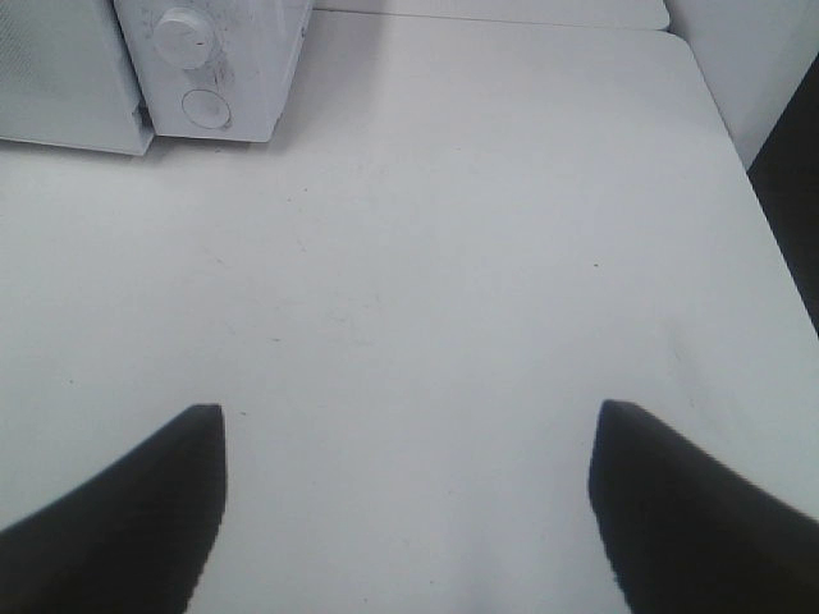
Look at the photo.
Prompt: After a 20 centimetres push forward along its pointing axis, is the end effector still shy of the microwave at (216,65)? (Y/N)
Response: Y

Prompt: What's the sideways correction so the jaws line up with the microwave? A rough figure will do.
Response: 13 centimetres left

